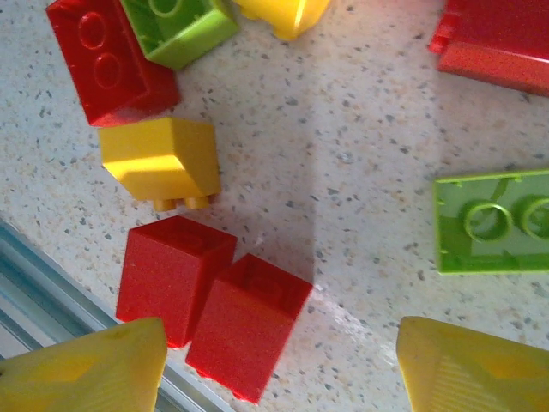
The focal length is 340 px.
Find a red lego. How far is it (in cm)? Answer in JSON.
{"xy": [254, 304], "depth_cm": 11.3}
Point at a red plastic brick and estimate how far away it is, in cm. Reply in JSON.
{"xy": [123, 87], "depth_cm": 12.5}
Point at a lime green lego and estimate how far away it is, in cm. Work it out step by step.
Pixel: (491, 216)
Edges: (491, 174), (494, 271)
Apparent size = sqrt((494 - 491)^2 + (271 - 174)^2) = 97 px
Physical size: about 3.1 cm
Depth = focal length * physical size / apparent size = 340 * 3.1 / 97 = 10.9 cm
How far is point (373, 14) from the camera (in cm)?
11.6
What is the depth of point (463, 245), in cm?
10.8
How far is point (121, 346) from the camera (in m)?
0.072
